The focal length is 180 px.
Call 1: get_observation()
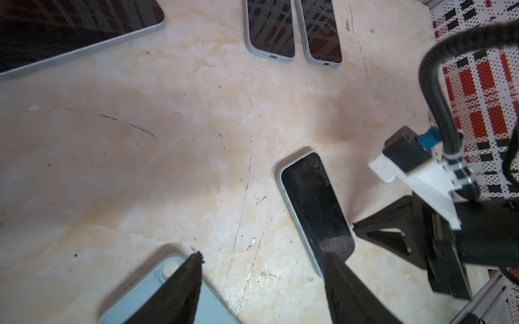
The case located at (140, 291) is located 13.5 centimeters from the end effector's fingertips.
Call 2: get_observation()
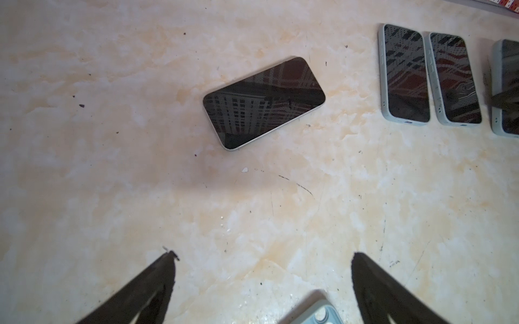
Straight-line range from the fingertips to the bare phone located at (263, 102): 17.5 centimeters.
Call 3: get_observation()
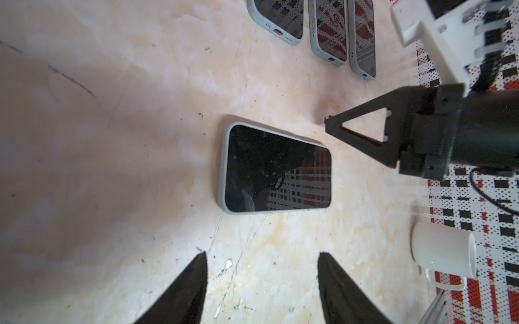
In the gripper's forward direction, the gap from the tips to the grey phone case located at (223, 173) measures 6.8 centimeters.
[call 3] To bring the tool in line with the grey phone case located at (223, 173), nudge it left.
